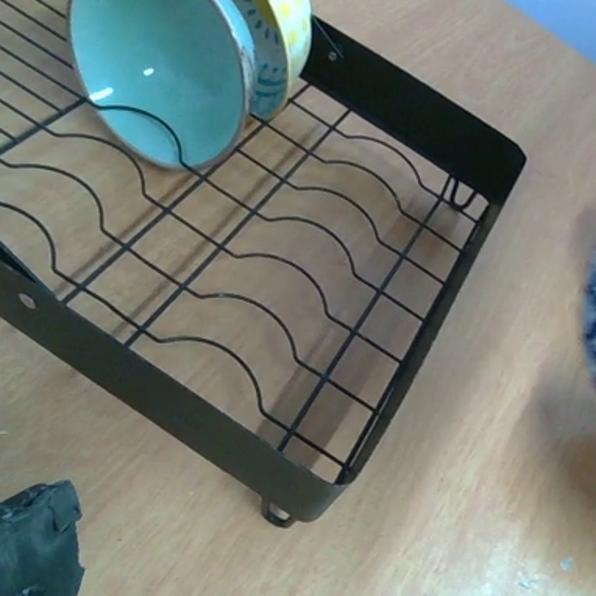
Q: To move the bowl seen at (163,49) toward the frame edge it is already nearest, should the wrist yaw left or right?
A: Right.
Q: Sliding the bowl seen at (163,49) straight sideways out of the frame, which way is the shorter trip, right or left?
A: Left.
